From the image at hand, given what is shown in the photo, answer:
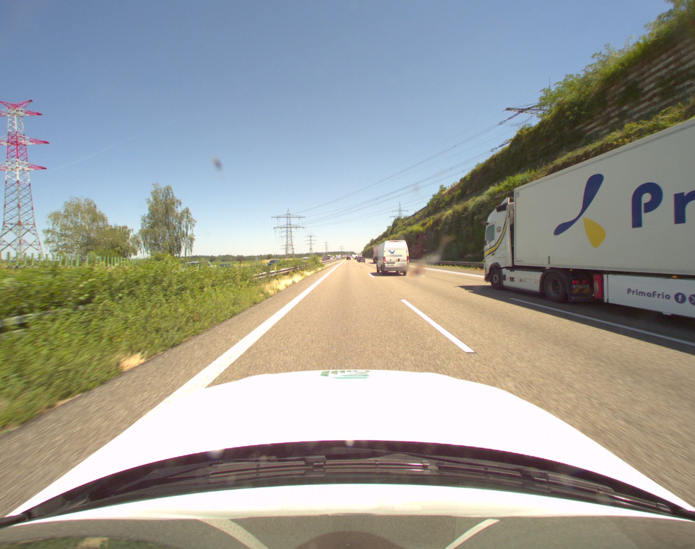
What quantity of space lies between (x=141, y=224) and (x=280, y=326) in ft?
179

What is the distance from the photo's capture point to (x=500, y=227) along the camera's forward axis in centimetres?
1328

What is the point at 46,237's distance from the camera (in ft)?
135

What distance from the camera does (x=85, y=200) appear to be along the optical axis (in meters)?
43.1

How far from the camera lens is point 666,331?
6074 millimetres

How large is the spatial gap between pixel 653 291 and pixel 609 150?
3.47 m

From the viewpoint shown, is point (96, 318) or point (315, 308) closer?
point (96, 318)

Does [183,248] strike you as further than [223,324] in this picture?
Yes

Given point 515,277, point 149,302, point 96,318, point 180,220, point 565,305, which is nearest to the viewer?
point 96,318

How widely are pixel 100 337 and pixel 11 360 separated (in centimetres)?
98

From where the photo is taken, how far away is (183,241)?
50891 millimetres

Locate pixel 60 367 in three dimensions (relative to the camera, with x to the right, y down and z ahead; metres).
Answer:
(-3.41, 1.09, 3.66)

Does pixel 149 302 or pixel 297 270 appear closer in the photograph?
pixel 149 302

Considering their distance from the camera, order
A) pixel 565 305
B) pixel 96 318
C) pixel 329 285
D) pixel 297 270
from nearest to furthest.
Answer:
pixel 96 318
pixel 565 305
pixel 329 285
pixel 297 270

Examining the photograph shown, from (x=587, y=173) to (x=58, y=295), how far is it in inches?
468

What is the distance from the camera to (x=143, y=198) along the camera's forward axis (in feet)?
157

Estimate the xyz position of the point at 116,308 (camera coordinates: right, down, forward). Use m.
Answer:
(-3.99, 0.56, 5.26)

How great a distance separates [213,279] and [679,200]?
1162cm

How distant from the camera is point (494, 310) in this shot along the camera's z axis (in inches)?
331

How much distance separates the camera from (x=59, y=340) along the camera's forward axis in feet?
13.0

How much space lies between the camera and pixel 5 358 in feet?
11.8

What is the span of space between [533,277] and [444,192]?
69.3m

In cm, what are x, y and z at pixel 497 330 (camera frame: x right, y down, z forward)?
(295, 108, 621)
